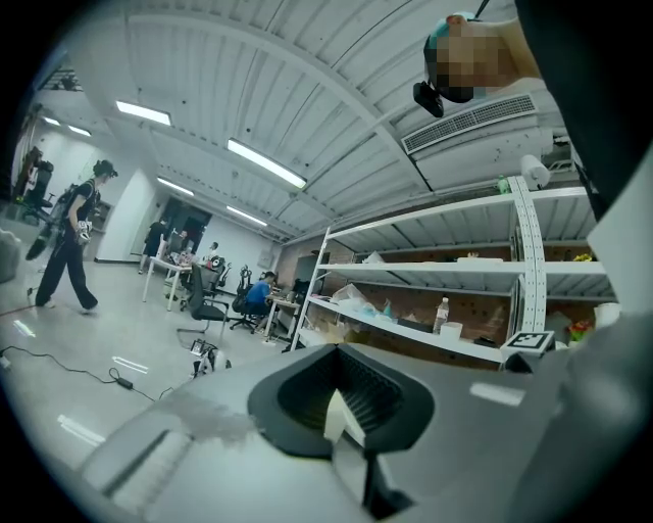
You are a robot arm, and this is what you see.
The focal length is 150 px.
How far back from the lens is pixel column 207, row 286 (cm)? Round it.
It's roughly 229 centimetres from the lens.

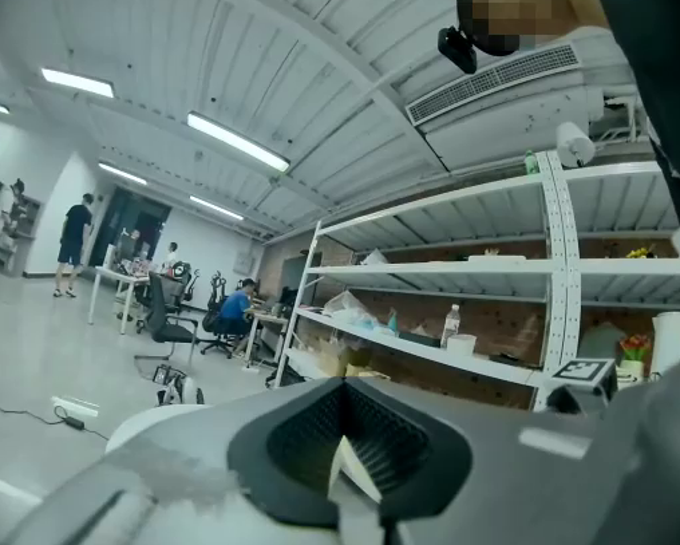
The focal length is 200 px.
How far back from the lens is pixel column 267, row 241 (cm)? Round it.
It's roughly 484 centimetres from the lens.

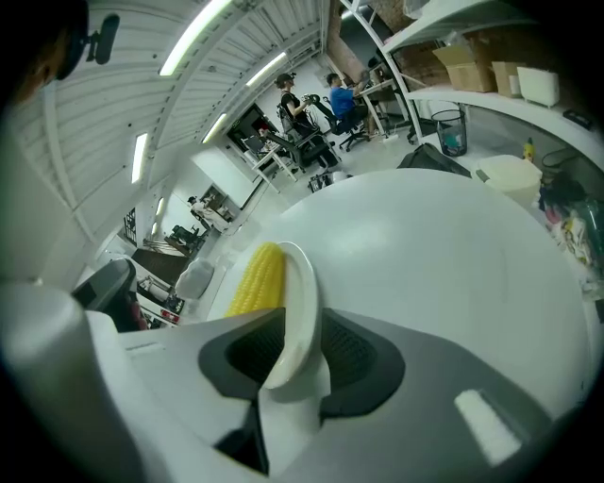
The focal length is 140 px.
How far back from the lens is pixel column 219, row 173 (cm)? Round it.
It's roughly 371 centimetres from the lens.

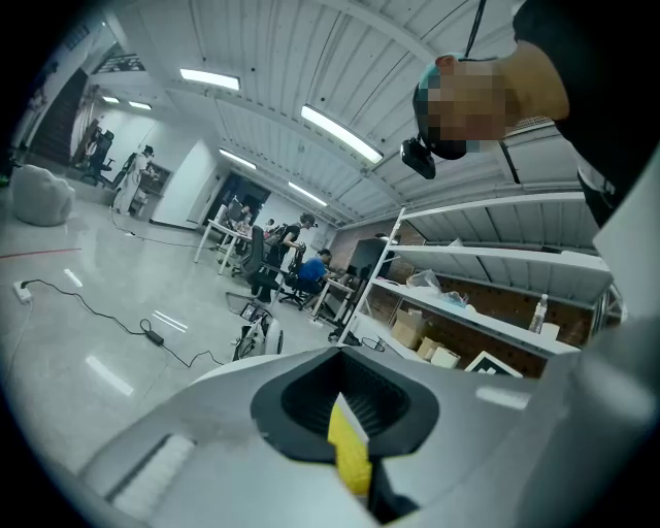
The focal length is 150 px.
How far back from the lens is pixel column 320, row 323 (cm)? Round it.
It's roughly 233 centimetres from the lens.

